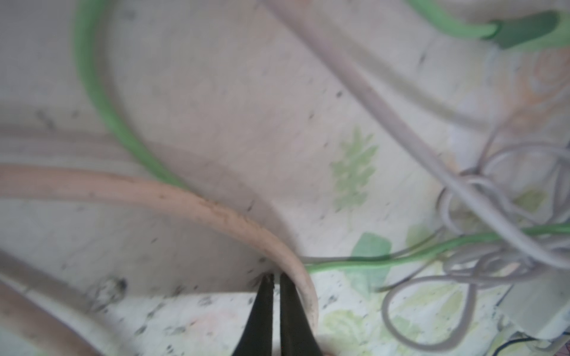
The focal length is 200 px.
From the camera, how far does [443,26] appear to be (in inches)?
2.83

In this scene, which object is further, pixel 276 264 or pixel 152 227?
pixel 276 264

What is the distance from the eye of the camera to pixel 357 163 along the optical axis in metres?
0.084

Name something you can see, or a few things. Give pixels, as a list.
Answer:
- pink cable [216, 212]

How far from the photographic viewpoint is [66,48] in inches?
1.88

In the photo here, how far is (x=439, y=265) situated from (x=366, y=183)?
10.0cm

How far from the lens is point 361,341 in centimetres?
14.6

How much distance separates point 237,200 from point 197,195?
1.4 centimetres

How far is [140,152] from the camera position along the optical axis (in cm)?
6.0

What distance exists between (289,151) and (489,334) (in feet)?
1.062

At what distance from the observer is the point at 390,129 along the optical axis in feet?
0.271

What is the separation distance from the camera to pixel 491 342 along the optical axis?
0.774 feet

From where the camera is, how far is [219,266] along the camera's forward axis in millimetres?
85

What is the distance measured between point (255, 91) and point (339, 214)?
0.062m

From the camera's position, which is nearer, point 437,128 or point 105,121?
point 105,121

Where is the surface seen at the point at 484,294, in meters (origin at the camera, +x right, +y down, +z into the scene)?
(0.181, 0.101, 0.175)

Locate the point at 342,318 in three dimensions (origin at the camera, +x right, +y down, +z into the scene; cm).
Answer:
(4.1, 8.8, 12.7)

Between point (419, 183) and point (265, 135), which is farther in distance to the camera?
point (419, 183)
